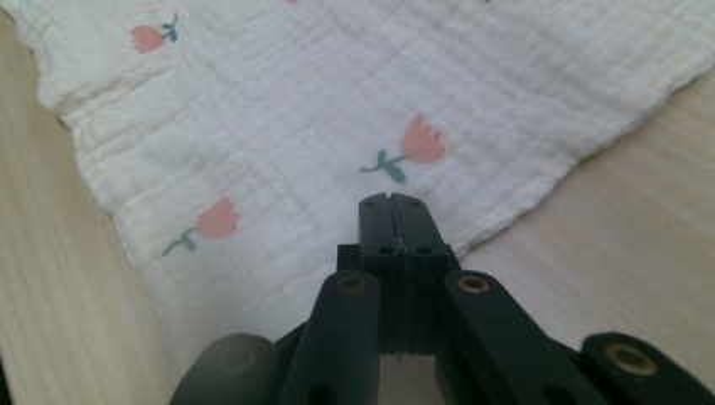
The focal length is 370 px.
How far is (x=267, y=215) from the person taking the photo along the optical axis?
12.4 cm

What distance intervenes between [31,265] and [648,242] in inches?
7.97

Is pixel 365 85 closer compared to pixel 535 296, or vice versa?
pixel 535 296

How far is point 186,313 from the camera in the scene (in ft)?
0.38

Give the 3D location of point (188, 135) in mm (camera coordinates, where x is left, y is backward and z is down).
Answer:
(66, -142, -26)

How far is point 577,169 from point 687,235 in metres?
0.03

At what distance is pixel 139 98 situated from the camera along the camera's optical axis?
0.16 meters

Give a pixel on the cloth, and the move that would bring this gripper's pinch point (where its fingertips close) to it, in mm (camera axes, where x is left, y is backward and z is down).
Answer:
(336, 110), offset (16, -24, -40)

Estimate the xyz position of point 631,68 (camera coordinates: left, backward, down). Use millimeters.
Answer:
(-92, -122, -45)

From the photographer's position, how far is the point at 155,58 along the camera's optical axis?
0.16 metres

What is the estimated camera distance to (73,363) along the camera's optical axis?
4.56 inches

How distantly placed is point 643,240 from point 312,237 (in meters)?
0.09

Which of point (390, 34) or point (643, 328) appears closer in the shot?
point (643, 328)

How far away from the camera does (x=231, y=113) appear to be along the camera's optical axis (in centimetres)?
14.4

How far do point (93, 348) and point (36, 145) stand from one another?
0.10 metres

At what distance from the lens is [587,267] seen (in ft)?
0.33

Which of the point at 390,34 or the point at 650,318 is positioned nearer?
the point at 650,318

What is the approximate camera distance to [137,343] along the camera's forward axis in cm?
11.5
